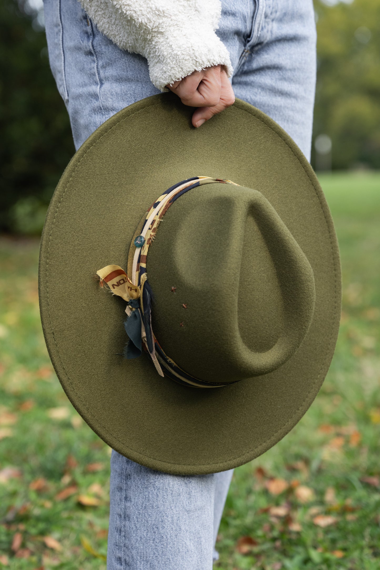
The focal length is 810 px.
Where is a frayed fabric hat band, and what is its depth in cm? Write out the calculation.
Location: (142, 289)
Opposite edges: (159, 374), (168, 188)
Size in the image = sqrt((168 - 159)^2 + (374 - 188)^2) = 186 px
Actual size: about 18.4 cm
Depth = focal length * actual size / size in the image = 810 * 18.4 / 186 = 80.1 cm
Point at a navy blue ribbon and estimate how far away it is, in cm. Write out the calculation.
Location: (133, 331)
Opposite edges: (132, 358), (134, 299)
Size in the image = sqrt((134 - 132)^2 + (358 - 299)^2) = 59 px
Actual size: about 5.8 cm
Depth = focal length * actual size / size in the image = 810 * 5.8 / 59 = 79.6 cm
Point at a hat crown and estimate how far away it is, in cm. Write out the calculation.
Location: (228, 285)
Opposite edges: (211, 184), (244, 378)
Size in the image = sqrt((244 - 211)^2 + (378 - 184)^2) = 197 px
Actual size: about 18.6 cm
Depth = focal length * actual size / size in the image = 810 * 18.6 / 197 = 76.5 cm
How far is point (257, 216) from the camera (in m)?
0.773
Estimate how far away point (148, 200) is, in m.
0.824
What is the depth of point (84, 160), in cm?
80.1
